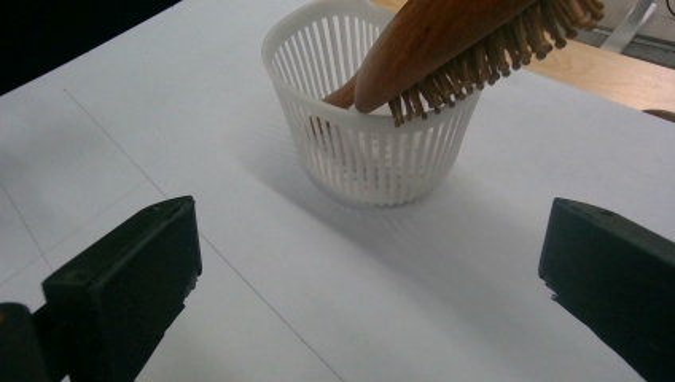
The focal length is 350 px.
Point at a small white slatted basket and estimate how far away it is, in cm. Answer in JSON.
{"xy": [374, 152], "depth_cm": 20.2}
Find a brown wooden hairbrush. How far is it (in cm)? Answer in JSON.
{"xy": [446, 38], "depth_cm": 11.2}
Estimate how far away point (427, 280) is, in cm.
21.8
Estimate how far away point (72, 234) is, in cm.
26.9
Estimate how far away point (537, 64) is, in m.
0.35
